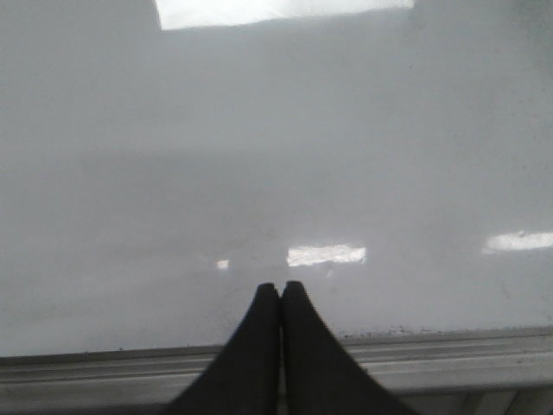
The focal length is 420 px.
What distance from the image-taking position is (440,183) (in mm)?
179

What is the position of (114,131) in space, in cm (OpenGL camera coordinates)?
(-6.8, 2.7, -17.5)

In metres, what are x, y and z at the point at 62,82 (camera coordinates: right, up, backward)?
(-0.089, 0.048, -0.175)

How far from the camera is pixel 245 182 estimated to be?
17.6 centimetres

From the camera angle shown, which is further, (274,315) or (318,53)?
(318,53)

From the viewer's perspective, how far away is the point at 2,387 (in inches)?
6.06

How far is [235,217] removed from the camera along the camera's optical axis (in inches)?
6.88

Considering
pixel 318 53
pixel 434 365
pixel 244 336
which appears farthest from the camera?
pixel 318 53

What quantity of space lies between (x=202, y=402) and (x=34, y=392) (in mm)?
126

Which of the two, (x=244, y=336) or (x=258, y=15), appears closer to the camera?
(x=244, y=336)

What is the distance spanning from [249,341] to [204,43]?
0.136 meters

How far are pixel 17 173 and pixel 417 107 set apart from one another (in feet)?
0.549

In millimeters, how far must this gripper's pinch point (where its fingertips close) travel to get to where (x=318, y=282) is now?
59

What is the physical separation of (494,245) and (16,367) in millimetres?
193

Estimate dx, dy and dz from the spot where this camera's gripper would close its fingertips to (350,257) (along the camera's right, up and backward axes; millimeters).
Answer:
(28, 8, -57)

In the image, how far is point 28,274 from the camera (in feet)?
0.556

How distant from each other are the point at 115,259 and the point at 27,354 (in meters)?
0.046

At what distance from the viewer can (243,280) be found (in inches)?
6.81

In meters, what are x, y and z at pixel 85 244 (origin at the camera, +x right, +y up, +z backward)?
(-0.078, -0.018, -0.171)

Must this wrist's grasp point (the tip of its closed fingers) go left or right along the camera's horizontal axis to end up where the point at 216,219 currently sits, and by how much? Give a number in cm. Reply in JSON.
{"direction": "left", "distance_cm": 2.7}

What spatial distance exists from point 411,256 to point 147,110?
126 mm

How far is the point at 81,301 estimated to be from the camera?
16.8 cm

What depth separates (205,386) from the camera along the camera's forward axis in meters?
0.069

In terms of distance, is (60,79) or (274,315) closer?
(274,315)

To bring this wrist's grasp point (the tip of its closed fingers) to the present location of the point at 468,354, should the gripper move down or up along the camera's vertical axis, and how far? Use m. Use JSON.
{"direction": "down", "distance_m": 0.028}

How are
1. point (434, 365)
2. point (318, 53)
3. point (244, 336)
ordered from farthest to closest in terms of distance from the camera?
point (318, 53)
point (434, 365)
point (244, 336)

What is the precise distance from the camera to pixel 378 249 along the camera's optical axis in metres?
0.177
